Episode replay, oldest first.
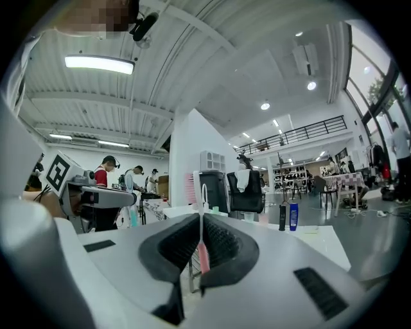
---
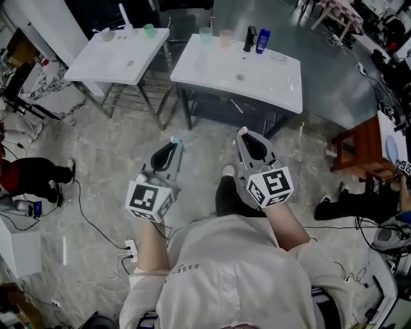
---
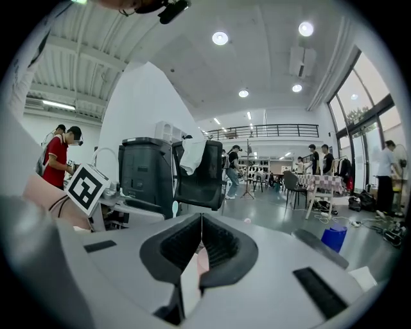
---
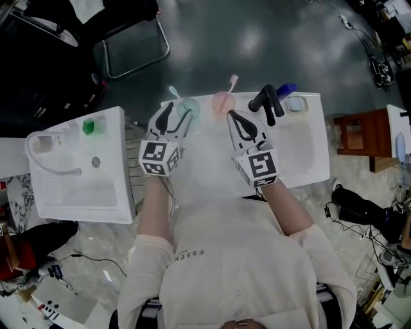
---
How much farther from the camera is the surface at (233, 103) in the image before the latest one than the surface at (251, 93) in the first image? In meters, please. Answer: 1.03 m
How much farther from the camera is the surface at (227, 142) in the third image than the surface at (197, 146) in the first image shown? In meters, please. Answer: 2.21 m
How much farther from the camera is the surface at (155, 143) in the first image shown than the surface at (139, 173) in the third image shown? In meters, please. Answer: 2.42 m
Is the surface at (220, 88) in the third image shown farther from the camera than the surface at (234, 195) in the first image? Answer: yes
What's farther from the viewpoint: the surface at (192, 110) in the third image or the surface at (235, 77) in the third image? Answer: the surface at (192, 110) in the third image
